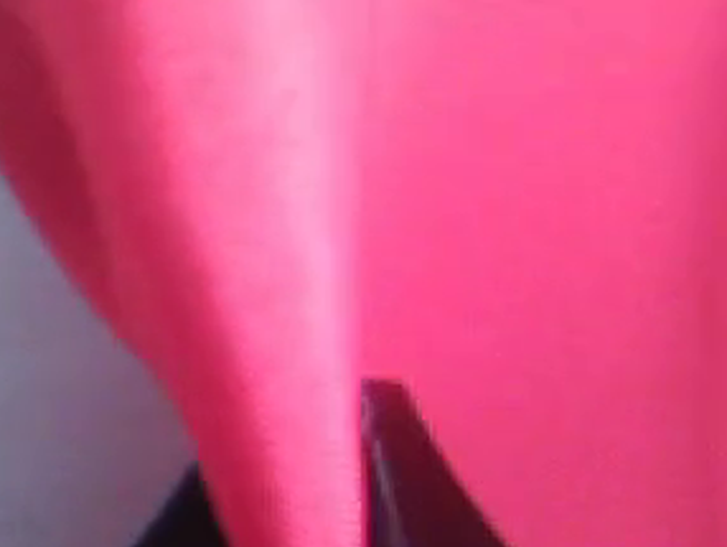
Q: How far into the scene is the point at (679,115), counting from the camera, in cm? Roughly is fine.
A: The point at (679,115) sits about 21cm away.
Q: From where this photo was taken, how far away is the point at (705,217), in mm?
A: Somewhere near 218mm.
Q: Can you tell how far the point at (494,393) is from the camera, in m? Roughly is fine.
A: Somewhere near 0.21m.
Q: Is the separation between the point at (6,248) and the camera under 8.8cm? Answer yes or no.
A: no
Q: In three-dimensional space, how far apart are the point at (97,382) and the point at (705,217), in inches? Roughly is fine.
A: My estimate is 4in.
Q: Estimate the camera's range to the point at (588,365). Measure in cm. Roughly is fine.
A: The point at (588,365) sits about 22cm away.
